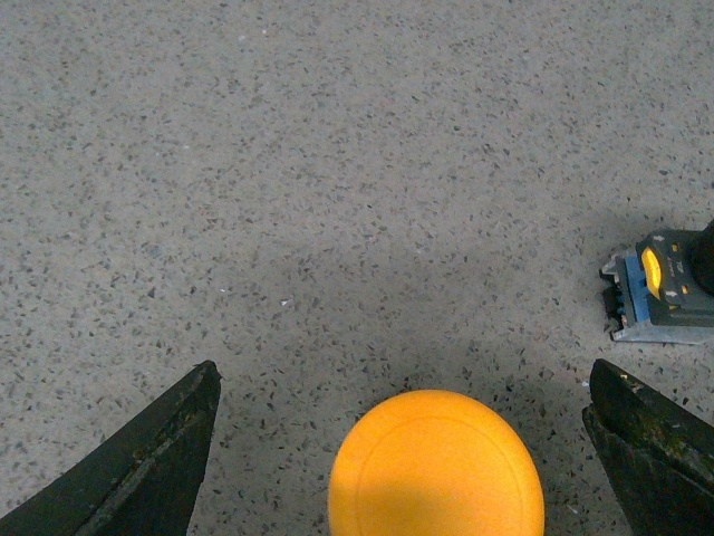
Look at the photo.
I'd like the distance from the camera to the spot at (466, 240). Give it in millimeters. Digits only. 176
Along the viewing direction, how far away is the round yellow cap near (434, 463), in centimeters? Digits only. 7.8
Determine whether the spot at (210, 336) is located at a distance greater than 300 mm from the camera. no
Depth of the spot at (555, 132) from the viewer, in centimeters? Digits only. 19.8
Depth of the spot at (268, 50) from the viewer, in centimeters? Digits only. 21.6
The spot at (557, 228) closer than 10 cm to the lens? no
